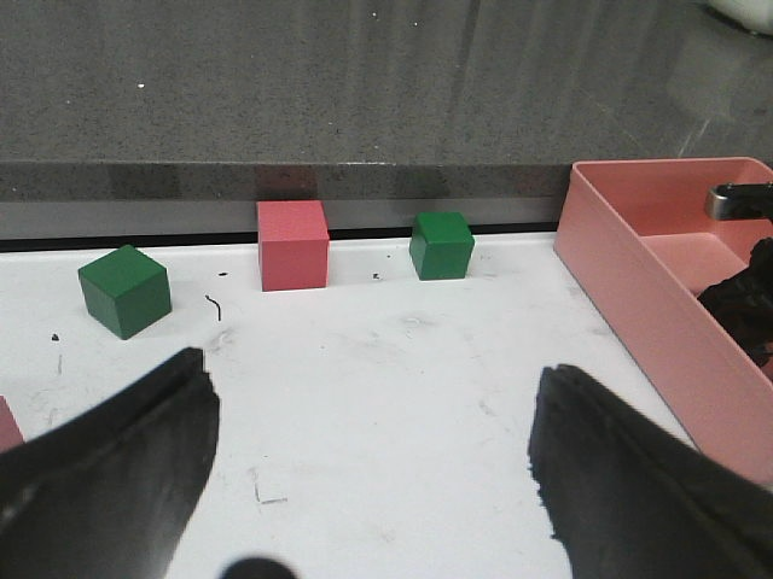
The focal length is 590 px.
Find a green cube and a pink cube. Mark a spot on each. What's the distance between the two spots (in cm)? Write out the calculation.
Green cube: at (125, 286), depth ≈ 46.5 cm
Pink cube: at (294, 238), depth ≈ 51.9 cm
Gap across the image ≈ 12.9 cm
Depth gap = 51.9 − 46.5 = 5.4 cm
Straight-line distance = √(gap across the image² + depth gap²) = √(12.9² + 5.4²) = 14.0 cm
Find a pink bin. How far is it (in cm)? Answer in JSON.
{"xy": [640, 244], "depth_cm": 51.2}
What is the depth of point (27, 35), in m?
0.681
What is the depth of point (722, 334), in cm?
43.4
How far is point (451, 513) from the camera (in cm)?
40.9
